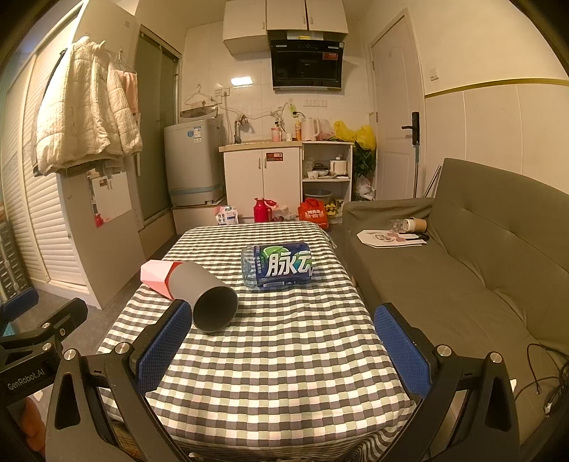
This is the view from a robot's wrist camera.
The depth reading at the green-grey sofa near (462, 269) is 0.7 m.
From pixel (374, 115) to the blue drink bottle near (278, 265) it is 2.3 m.
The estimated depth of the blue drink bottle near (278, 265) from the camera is 0.3 m.
